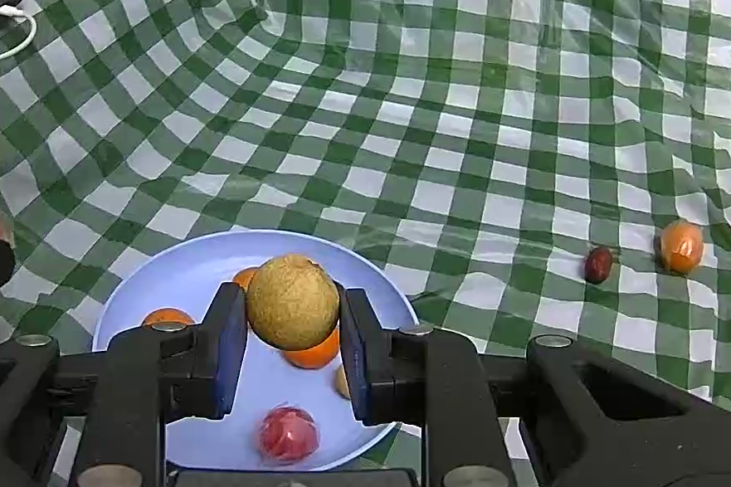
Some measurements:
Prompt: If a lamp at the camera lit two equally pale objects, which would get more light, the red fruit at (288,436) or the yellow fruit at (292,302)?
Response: the yellow fruit

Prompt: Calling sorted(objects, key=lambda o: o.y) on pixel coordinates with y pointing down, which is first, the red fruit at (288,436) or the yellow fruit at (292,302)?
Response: the yellow fruit

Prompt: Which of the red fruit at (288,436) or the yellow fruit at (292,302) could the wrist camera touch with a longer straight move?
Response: the red fruit

